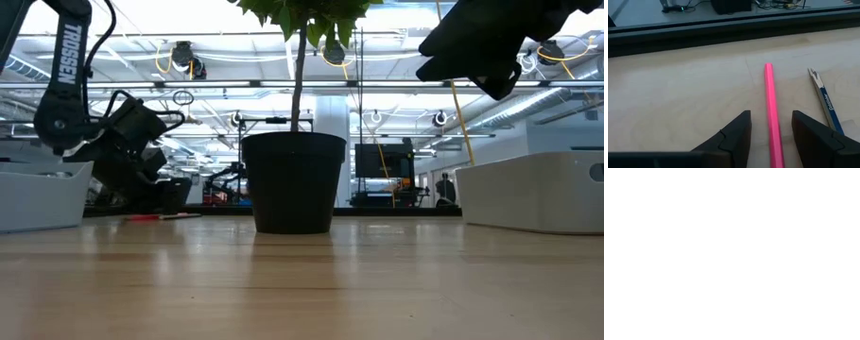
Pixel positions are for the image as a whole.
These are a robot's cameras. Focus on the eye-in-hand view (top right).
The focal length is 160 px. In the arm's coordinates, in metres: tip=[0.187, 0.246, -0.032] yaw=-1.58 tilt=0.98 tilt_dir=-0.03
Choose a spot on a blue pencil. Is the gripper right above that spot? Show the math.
Blue pencil: at (825, 101)
Where the gripper would land: (772, 119)
Error right in the image: about 0.042 m
Error up in the image: about 0.016 m
Image right, in the arm's axes = (cos(yaw), sin(yaw)) = (cos(-1.58), sin(-1.58)) = (-0.009, -1.000)
Image up, in the arm's axes = (-sin(yaw), cos(yaw)) = (1.000, -0.009)
Move = error right * image right + error up * image up = 0.042 * (-0.009, -1.000) + 0.016 * (1.000, -0.009) = (0.016, -0.042) m
Target = tip + move = (0.187, 0.246) + (0.016, -0.042) = (0.203, 0.204) m
Distance to move = sqrt(0.016^2 + (-0.042)^2) = 0.045 m
Lined up (within 0.02 m)? 0.045 >= 0.02, so no
